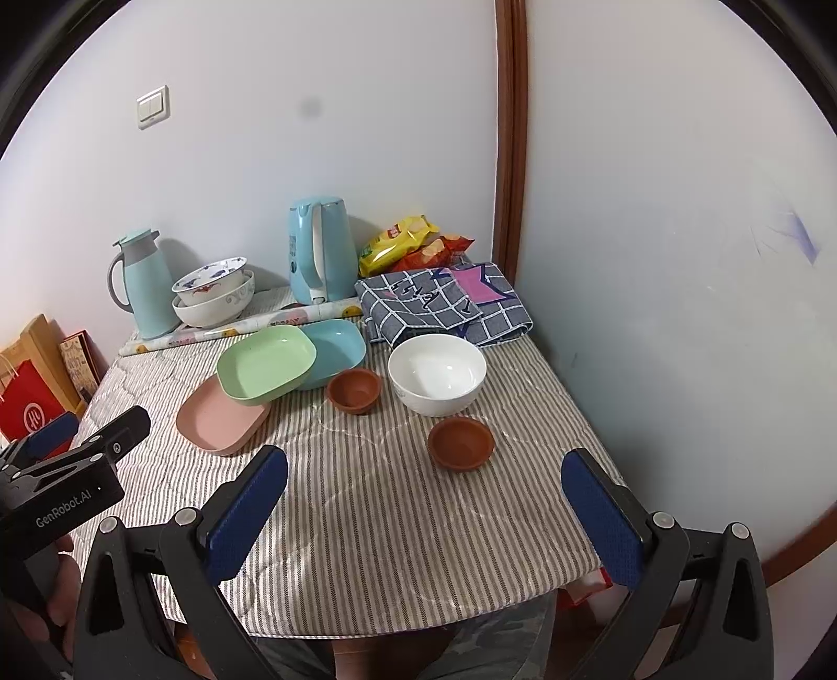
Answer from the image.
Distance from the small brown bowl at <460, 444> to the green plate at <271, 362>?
29.6cm or so.
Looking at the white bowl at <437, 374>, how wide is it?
Probably around 12.0cm.
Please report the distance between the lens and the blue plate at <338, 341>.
Maybe 52.4cm.
